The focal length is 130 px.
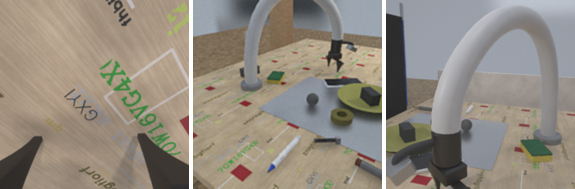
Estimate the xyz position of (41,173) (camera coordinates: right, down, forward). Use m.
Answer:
(-0.057, 0.087, 0.143)

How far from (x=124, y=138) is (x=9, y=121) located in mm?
104

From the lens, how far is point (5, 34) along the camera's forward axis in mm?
88

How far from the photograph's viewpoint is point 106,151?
12.8 centimetres

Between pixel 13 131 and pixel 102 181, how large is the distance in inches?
4.26

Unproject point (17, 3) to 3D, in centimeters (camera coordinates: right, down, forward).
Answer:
(-4.6, -5.4, 8.1)

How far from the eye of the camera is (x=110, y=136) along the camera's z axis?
120 mm

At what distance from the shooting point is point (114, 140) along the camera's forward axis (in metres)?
0.122

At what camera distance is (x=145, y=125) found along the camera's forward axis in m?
0.114

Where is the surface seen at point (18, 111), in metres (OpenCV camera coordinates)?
(-0.063, 0.015, 0.112)

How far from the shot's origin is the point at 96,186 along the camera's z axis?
0.151m

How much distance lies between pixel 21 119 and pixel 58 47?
0.072 m

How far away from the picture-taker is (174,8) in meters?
0.078

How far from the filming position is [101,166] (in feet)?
0.449

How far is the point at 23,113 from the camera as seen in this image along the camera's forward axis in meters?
0.113
